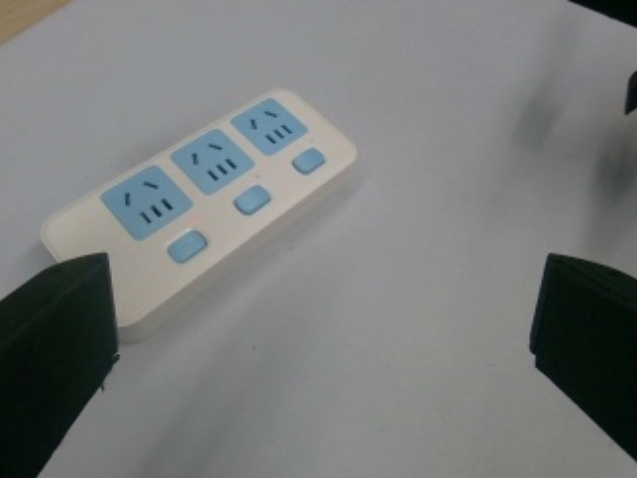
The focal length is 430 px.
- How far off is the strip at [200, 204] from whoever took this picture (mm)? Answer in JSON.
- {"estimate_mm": 215}
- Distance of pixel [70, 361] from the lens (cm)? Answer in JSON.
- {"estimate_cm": 6.9}
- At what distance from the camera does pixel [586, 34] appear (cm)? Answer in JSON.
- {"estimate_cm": 41.3}
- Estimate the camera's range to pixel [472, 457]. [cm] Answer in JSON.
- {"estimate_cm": 21.5}
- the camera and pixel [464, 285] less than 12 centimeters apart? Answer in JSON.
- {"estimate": false}
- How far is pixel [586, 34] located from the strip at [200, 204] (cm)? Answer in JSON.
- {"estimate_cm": 39.9}
